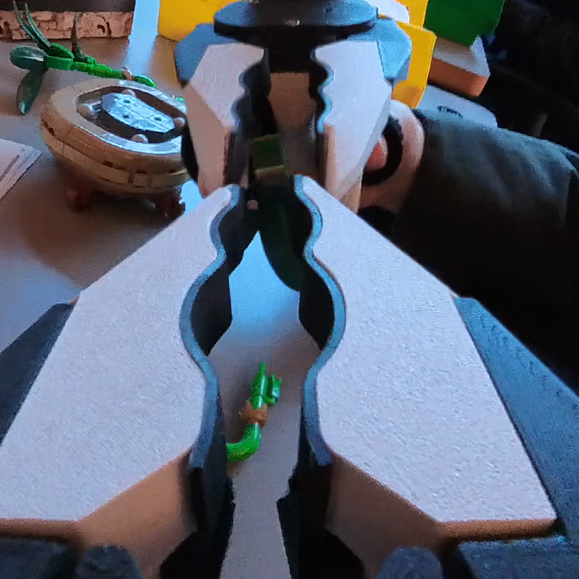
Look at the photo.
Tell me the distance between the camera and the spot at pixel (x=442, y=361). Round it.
It's 9 centimetres away.
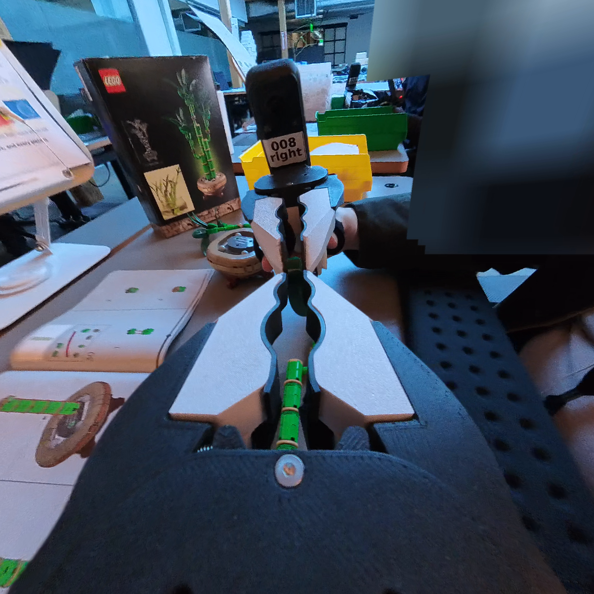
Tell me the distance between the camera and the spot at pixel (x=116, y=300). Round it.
It's 36 centimetres away.
